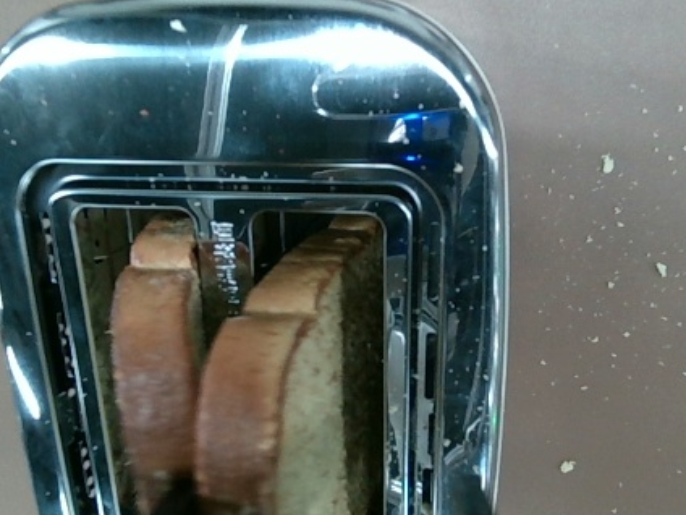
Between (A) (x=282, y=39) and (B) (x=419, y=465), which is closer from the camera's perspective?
(A) (x=282, y=39)

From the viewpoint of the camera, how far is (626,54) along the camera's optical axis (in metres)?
0.304

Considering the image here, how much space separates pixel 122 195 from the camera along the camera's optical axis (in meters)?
0.171

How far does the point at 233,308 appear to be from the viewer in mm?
177

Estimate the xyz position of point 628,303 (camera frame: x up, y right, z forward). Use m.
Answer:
(-0.026, 0.158, 0.341)

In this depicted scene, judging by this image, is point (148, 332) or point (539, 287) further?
point (539, 287)

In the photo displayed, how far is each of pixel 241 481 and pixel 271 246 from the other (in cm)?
6.9

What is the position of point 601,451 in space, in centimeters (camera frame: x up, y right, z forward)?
(-11.7, 15.6, 37.0)

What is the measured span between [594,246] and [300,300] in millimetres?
237

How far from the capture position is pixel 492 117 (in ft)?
0.512

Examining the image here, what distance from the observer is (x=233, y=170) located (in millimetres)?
162

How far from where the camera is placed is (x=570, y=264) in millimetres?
339

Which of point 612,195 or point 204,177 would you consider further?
point 612,195

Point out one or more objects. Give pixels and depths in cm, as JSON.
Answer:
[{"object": "bread slice", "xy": [295, 436], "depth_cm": 13.7}]

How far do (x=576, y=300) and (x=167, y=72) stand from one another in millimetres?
265

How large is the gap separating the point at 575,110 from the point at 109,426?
0.259 m

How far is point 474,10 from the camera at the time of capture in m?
0.309

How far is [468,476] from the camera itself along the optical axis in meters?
0.182
